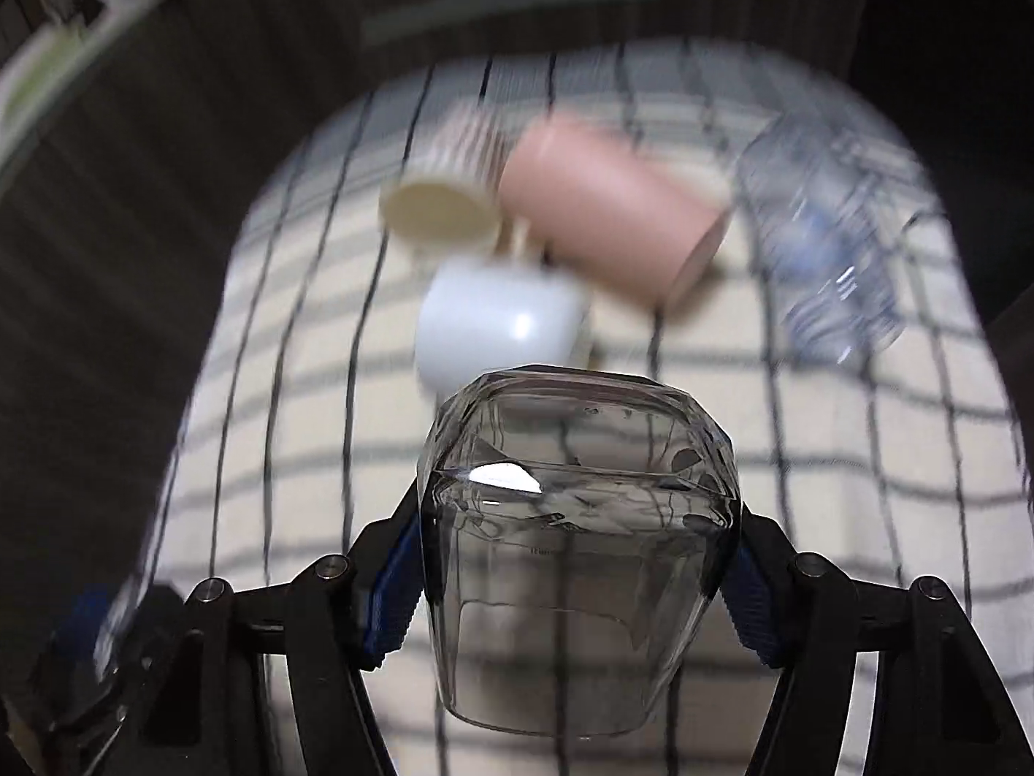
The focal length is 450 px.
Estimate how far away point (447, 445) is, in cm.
8.8
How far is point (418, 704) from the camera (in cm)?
16.5
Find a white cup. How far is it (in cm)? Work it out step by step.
Pixel: (488, 315)
Opposite edges: (417, 328), (587, 320)
Size in pixels = √((587 - 417)² + (328 - 320)²) = 170 px
Real size ≈ 7.7 cm
Depth = focal length · real size / size in pixels = 450 · 7.7 / 170 = 20.4 cm
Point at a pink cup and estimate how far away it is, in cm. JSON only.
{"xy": [605, 209], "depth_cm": 22.1}
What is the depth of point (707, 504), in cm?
8.0
